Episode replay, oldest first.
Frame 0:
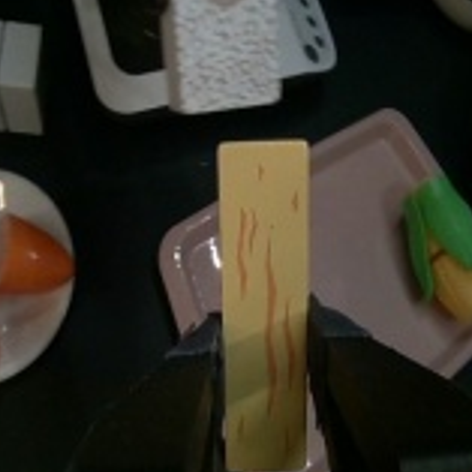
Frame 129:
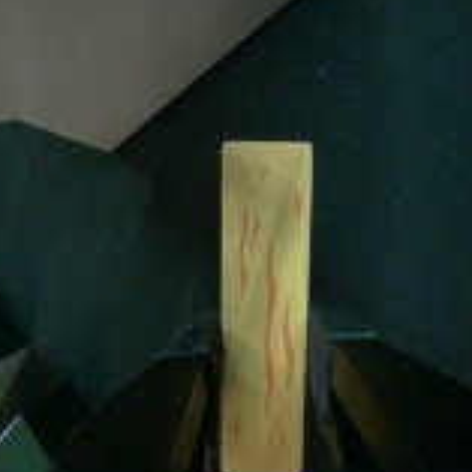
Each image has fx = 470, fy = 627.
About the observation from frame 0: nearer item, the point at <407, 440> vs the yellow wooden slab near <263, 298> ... the point at <407, 440>
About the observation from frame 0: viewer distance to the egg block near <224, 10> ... 0.171 m
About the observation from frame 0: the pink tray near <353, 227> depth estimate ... 0.367 m
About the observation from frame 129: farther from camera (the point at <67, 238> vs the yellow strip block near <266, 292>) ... the point at <67, 238>
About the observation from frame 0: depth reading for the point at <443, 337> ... 0.346 m
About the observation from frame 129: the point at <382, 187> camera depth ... 0.186 m
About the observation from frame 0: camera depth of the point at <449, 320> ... 0.353 m
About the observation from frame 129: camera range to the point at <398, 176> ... 0.185 m
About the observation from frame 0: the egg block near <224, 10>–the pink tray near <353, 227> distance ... 0.224 m
